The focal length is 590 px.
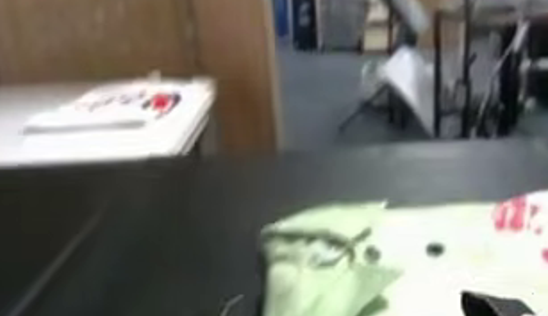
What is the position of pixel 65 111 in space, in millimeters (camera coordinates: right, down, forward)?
(-353, -79, 1044)

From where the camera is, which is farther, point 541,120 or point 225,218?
point 541,120

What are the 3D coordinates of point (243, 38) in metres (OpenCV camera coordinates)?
(-0.061, -0.255, 1.270)

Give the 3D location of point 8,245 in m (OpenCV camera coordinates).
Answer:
(-0.249, 0.083, 0.577)

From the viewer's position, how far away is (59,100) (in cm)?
117.6

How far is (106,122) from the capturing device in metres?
0.965

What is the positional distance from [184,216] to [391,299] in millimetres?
307

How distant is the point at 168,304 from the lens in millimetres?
449

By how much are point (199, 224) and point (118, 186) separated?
0.528ft

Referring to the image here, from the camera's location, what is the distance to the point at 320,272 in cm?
39.8

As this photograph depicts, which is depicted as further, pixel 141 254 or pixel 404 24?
pixel 404 24

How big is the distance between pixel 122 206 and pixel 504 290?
42.9cm

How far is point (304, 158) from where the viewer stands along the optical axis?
0.741 metres

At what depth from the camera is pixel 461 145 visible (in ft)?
2.416

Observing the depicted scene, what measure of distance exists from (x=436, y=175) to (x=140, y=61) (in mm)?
1093

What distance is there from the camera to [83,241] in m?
0.567

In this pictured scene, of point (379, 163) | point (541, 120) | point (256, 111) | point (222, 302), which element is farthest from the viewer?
point (541, 120)

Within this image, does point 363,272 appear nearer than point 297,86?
Yes

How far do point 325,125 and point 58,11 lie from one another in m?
2.477

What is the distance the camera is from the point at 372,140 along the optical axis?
342.9 cm

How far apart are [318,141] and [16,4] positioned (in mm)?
2215

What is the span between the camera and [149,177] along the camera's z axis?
726 mm

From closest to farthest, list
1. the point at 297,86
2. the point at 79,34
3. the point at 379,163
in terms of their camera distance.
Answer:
the point at 379,163 < the point at 79,34 < the point at 297,86
